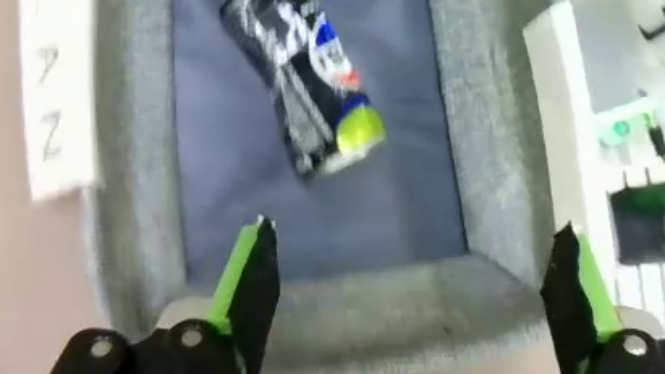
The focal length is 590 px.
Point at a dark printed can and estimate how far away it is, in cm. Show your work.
Location: (330, 125)
Endpoints: (269, 86), (342, 50)
Apparent size = √((342 − 269)² + (86 − 50)²) = 81 px
Physical size ≈ 4.1 cm
Depth = focal length × physical size / apparent size = 590 × 4.1 / 81 = 29.9 cm
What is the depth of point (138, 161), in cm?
28.8
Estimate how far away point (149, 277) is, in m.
0.272
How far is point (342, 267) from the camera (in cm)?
31.0
